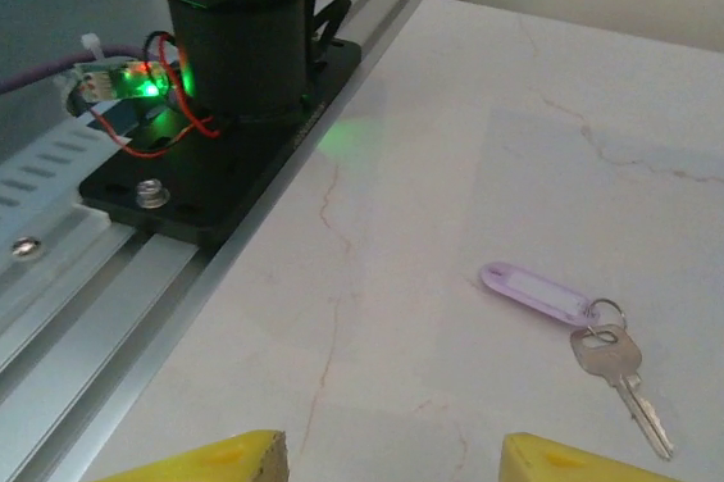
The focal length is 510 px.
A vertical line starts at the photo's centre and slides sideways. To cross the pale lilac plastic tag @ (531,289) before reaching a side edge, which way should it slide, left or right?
right
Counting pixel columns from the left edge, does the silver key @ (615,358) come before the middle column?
no
